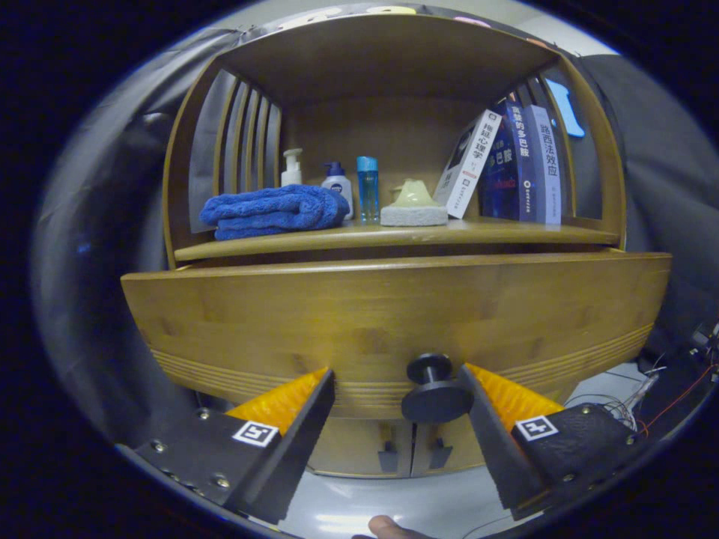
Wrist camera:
Work out how far the sponge at [413, 208] is from the camera's viewpoint. (in centimetres) Tell me briefly. Roughly 23 centimetres from the viewpoint.
Work out how far the spot at [561, 165] is from the camera's viewpoint. (in centimetres) Tell me briefly. Roughly 26 centimetres from the viewpoint.
Work out how far the countertop at [510, 233] is from the camera's viewpoint. (in centimetres) Tell me briefly. Roughly 19 centimetres from the viewpoint.
Work out how far the folded blue towel at [273, 210] is from the camera's viewpoint. (in centimetres) Tell me briefly. Roughly 26 centimetres from the viewpoint.
Work out how far the spot at [256, 201] is from the camera's viewpoint. (in centimetres) Tell me briefly. Roughly 25 centimetres from the viewpoint.
Work out how far the spot at [509, 275] is from the camera's viewpoint. (in centimetres) Tell me briefly. Roughly 12 centimetres from the viewpoint.
